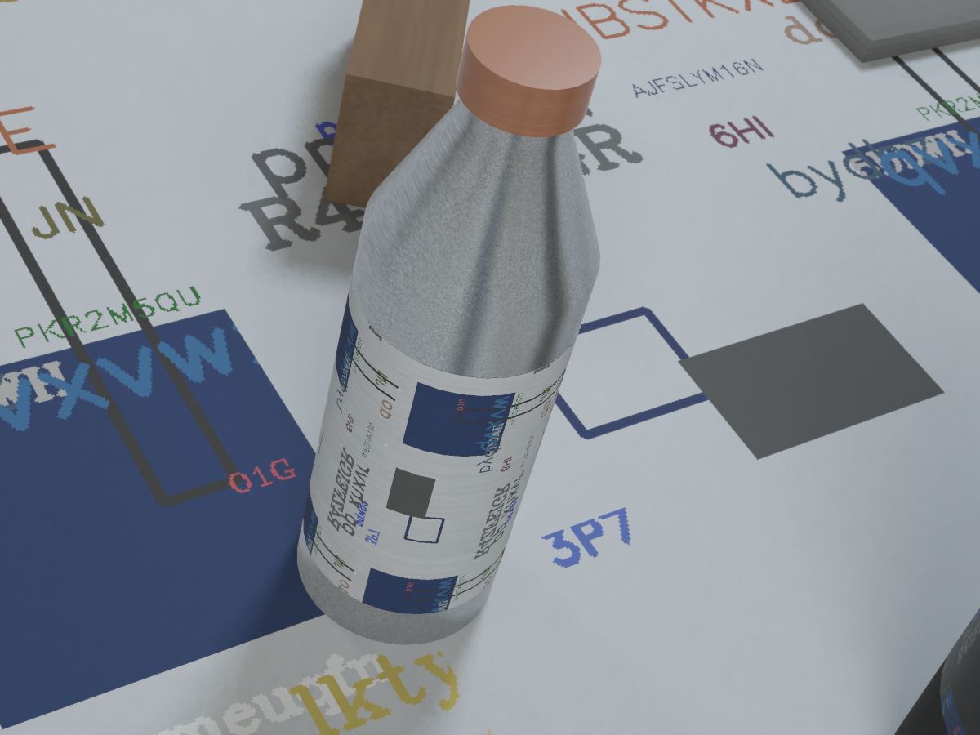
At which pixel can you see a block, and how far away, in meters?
(394, 90), 0.578 meters

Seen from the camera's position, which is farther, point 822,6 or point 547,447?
point 822,6

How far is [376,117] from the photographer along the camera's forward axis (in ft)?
1.922

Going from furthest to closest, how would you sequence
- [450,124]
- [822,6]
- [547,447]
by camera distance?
1. [822,6]
2. [547,447]
3. [450,124]

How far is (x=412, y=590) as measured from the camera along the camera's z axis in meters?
0.472

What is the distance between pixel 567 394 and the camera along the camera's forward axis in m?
0.572

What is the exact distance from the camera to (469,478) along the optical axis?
0.440 metres

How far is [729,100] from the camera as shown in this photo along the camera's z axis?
2.313 feet

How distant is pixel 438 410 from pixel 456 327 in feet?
0.093

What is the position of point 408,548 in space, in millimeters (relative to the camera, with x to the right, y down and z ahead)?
(-21, 48, 459)

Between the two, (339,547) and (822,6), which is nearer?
(339,547)

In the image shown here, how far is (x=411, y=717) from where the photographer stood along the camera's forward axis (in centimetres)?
47.5

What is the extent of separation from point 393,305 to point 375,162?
0.202 metres

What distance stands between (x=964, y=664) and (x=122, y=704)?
0.221 meters

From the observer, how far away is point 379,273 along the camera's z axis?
15.98 inches

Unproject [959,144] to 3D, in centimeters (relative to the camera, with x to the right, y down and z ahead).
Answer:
(19.3, -9.1, 71.6)

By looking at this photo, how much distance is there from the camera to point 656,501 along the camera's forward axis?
0.547 m

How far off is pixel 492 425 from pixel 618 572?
0.115 metres
